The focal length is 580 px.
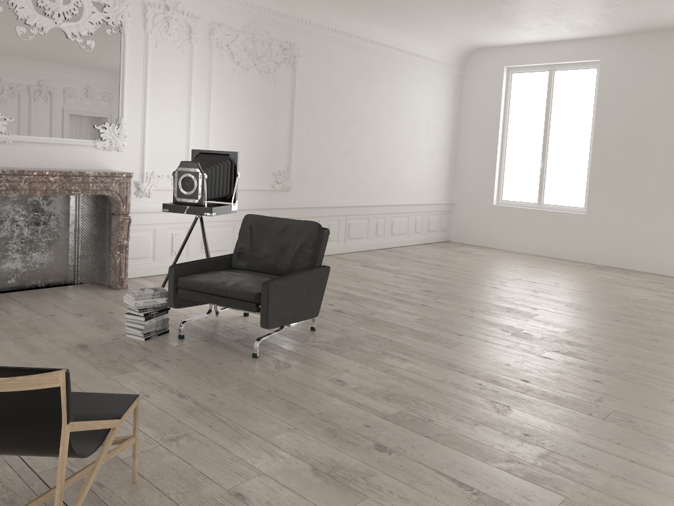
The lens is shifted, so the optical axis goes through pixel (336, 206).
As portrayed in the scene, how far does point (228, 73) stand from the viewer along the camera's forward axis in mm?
7453

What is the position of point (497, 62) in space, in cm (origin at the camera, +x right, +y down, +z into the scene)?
(305, -273, 1109)

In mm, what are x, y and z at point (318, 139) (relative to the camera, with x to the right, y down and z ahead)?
(-283, -1009, 8766)

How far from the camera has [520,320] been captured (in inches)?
231

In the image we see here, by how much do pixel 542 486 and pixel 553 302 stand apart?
4.30m

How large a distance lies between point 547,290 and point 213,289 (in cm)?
476

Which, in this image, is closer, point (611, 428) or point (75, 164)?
point (611, 428)

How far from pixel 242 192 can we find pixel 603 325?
15.2ft

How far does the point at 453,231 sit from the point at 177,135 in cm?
658

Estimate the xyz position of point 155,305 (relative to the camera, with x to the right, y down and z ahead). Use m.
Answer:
(-1.45, 0.79, 4.65)

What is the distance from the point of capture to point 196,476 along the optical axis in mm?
2698

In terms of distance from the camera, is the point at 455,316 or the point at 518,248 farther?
the point at 518,248

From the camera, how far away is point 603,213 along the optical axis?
32.3ft

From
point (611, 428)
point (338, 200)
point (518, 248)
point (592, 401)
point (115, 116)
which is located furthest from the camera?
point (518, 248)

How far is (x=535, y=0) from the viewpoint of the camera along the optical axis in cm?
793

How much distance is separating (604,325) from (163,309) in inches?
168

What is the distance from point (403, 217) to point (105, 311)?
20.6ft

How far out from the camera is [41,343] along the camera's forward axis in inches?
172

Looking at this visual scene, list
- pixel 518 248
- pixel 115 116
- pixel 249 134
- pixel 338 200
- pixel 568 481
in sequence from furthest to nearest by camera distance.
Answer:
pixel 518 248, pixel 338 200, pixel 249 134, pixel 115 116, pixel 568 481

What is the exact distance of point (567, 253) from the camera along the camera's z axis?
1025 cm

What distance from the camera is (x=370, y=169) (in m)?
9.75

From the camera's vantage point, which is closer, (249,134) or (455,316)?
(455,316)

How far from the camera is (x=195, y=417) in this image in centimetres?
330
